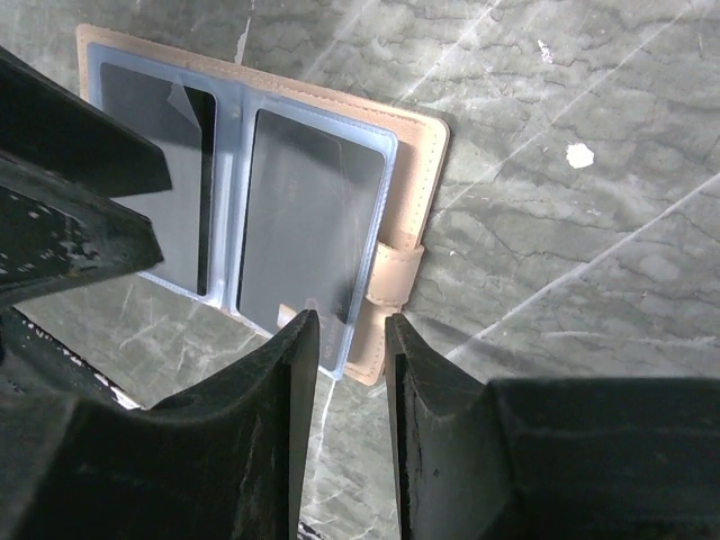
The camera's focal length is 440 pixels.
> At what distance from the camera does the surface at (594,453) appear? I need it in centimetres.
about 3.1 cm
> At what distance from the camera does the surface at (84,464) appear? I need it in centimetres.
about 3.3 cm
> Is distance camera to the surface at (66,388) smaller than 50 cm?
yes
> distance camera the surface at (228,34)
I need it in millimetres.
about 155 mm
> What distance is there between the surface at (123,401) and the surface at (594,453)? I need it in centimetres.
about 29.6 cm
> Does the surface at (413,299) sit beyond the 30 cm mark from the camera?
no
